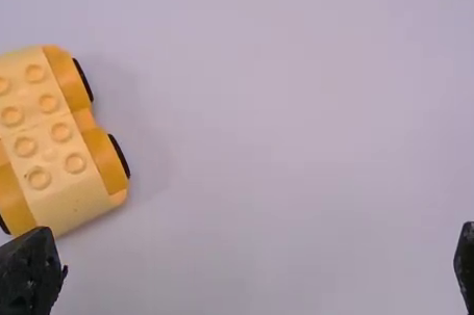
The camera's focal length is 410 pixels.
How far ahead of your fingertips is the yellow wheeled build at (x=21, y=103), counting only the way the gripper faces? approx. 9.3 cm
How far must the arm move sideways so the gripper is aligned with the yellow wheeled build? left 10.7 cm
